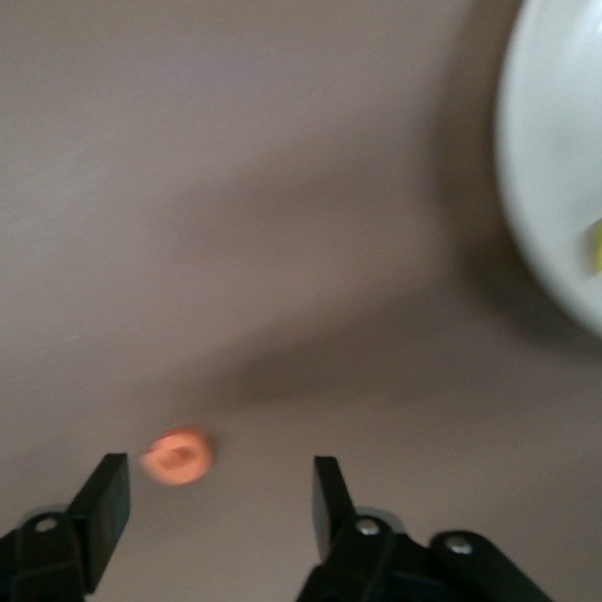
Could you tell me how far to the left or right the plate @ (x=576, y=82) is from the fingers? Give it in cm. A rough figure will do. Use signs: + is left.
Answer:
-13
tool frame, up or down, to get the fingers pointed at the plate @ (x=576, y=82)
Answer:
up
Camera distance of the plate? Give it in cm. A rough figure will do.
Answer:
18
